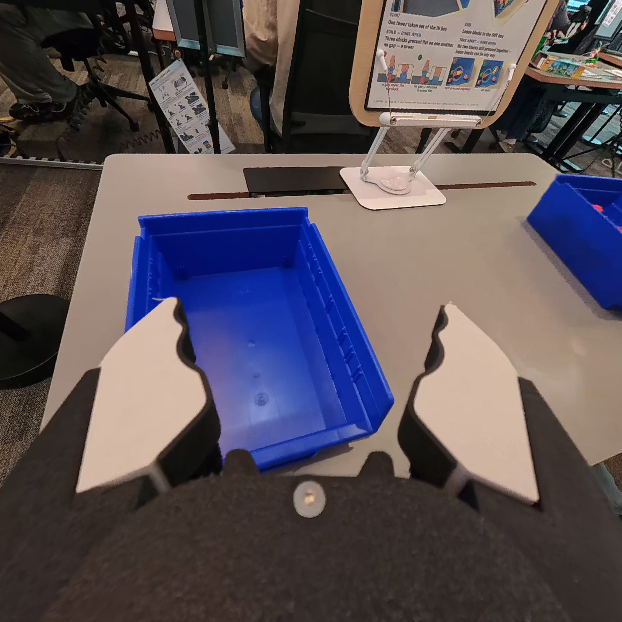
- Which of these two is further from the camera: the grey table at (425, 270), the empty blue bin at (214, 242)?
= grey table
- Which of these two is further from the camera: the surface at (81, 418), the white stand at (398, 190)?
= white stand at (398, 190)
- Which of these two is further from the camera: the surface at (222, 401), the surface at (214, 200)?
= surface at (214, 200)
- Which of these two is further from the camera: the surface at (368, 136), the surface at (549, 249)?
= surface at (368, 136)
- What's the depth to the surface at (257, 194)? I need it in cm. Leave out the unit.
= 56.4
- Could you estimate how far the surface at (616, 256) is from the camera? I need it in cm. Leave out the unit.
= 46.2
